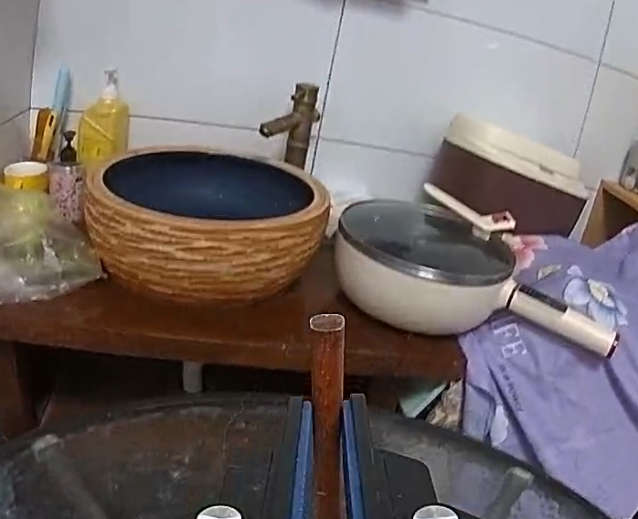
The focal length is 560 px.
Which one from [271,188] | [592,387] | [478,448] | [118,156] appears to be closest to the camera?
[478,448]

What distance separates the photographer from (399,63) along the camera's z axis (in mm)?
1054

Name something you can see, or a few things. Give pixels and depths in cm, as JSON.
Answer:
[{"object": "wooden stand", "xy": [186, 325], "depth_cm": 73.7}, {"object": "woven basin", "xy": [208, 238], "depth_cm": 69.6}, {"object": "lidded pan", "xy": [428, 265], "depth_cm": 75.7}, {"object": "brown wooden chopstick", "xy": [329, 366], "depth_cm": 11.3}]

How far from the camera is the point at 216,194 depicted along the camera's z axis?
0.98 metres

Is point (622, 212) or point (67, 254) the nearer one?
point (67, 254)

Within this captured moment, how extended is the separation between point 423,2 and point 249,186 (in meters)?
0.50

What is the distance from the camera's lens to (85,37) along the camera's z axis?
37.39 inches

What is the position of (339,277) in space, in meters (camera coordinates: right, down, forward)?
(0.031, 0.028, 0.857)

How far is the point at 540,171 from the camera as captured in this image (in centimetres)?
94.0

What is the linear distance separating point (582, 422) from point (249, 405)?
0.49 metres

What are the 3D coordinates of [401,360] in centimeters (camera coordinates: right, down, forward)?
(11.6, 14.1, 77.2)

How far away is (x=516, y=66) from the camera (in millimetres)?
1080

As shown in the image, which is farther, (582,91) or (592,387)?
(582,91)

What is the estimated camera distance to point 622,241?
1.03 meters

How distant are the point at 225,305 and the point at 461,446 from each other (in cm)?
37.4

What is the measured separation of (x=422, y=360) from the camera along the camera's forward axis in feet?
2.56

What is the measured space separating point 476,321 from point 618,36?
0.79 m

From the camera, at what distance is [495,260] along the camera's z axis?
0.81 metres
